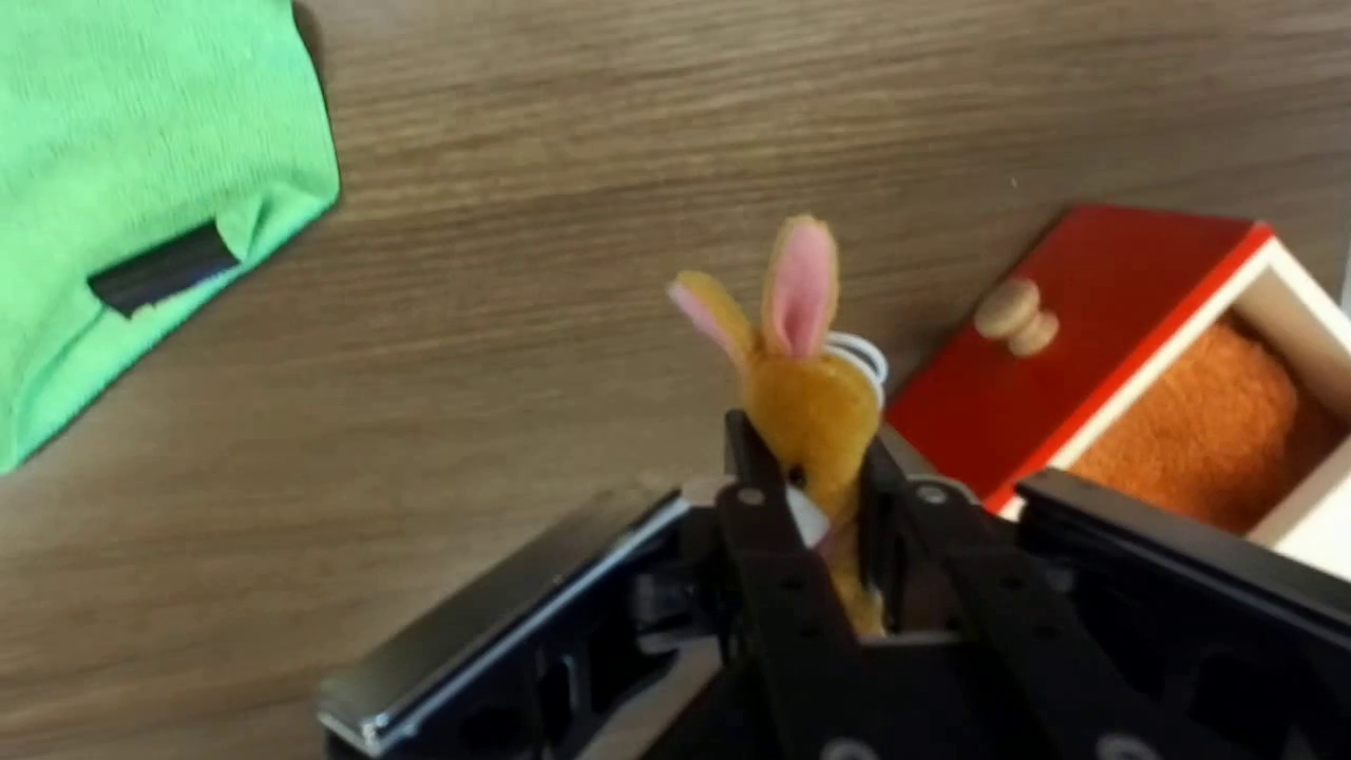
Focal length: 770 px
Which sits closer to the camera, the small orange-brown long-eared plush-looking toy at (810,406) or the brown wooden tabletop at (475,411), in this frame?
The small orange-brown long-eared plush-looking toy
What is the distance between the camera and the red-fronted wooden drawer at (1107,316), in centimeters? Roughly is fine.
About 25 cm
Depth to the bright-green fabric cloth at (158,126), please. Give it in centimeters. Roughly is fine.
About 26 cm
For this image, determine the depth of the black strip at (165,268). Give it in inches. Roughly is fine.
About 11 in
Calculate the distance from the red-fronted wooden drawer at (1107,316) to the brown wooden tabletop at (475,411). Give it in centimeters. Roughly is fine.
About 23 cm
